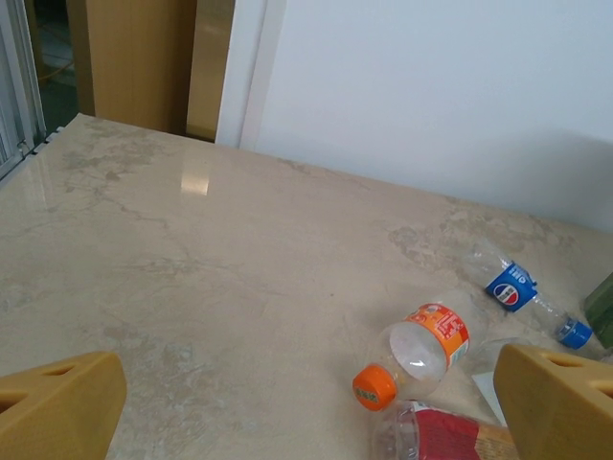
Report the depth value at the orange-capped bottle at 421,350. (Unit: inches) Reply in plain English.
12.1 inches from the camera.
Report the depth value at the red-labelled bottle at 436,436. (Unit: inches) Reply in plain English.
9.7 inches from the camera.
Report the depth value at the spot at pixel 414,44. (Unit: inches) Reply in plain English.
20.0 inches from the camera.
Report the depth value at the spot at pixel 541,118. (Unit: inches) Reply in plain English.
22.7 inches from the camera.
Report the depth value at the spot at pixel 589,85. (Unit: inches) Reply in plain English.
21.5 inches from the camera.
